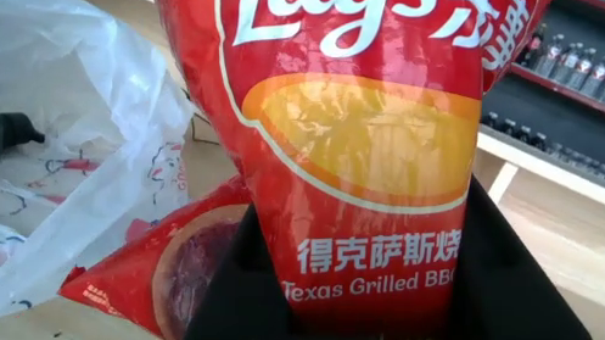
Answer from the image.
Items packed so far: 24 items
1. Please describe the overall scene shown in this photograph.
A red bag of Lay's chips is held upright in the foreground between the dark fingers of a gripper. Behind it, another red package and a translucent white plastic bag rest on a light-coloured surface. Shelves holding rows of dark bottles are visible in the background on the right.
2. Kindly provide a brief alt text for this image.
Gripper holding a red snack bag
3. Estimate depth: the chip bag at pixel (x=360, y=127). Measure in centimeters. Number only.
6.6
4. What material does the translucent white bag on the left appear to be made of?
It appears to be made of thin plastic film.
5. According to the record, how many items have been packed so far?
24 items
